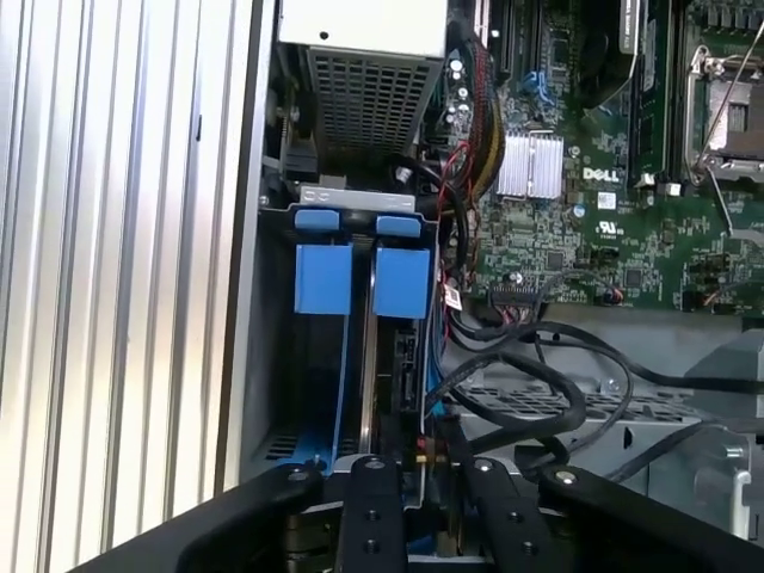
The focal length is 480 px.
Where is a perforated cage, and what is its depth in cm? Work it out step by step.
Position in the image: (373, 94)
Edges: (318, 97), (425, 107)
Apparent span = √((425 − 318)² + (107 − 97)²) = 107 px
Physical span ≈ 4.9 cm
Depth = focal length × physical span / apparent span = 480 × 4.9 / 107 = 22.0 cm
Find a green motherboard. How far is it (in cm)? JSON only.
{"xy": [659, 244], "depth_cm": 33.4}
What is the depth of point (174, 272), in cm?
32.2
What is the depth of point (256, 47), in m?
0.167
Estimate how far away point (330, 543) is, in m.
0.103
